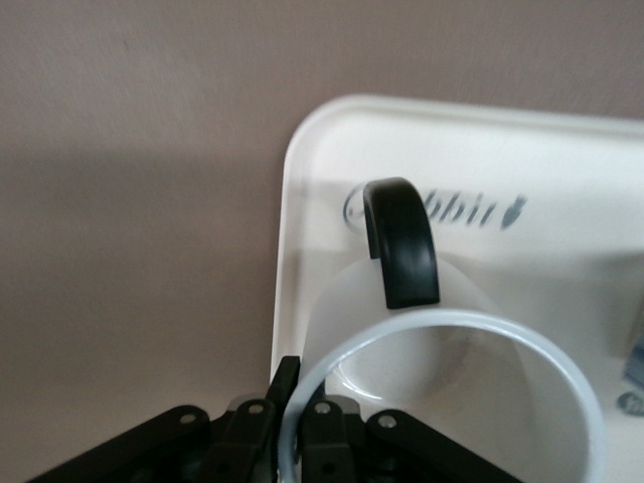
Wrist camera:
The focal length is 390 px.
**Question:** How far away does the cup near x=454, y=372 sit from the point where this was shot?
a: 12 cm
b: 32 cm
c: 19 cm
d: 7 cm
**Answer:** c

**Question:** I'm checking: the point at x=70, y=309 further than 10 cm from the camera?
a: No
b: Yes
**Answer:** b

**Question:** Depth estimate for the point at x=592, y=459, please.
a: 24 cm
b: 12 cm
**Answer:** b

